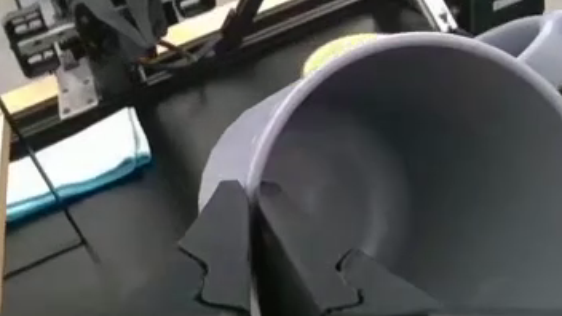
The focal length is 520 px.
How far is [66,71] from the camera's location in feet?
2.241

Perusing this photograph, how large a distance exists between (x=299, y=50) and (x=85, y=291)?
1.218 feet

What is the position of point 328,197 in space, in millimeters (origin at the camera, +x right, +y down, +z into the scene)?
(15, 12, 174)

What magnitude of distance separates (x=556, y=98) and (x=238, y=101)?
18.37 inches

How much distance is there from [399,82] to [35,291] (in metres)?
0.397

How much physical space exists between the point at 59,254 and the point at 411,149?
0.386 metres

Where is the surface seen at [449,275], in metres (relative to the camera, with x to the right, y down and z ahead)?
(0.047, 0.033, 0.159)

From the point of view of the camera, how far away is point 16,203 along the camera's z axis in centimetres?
49.8

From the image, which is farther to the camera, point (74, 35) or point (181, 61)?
point (181, 61)

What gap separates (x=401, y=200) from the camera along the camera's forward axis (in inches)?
6.85

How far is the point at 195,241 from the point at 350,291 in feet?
0.079

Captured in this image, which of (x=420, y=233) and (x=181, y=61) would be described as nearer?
(x=420, y=233)

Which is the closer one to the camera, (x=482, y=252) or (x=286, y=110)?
(x=286, y=110)

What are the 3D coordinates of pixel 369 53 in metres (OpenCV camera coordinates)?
(0.020, -0.024, 0.121)

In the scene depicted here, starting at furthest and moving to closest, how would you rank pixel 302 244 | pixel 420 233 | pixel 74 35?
pixel 74 35, pixel 420 233, pixel 302 244

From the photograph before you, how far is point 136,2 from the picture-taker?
390 mm

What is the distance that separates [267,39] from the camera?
65.1 centimetres

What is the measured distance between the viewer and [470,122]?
14.6 cm

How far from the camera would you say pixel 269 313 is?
0.288ft

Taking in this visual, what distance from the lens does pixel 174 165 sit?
518 millimetres

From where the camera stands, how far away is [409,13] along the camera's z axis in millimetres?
643

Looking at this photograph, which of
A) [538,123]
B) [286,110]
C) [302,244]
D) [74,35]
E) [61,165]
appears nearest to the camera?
[302,244]

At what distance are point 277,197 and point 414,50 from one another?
0.171ft
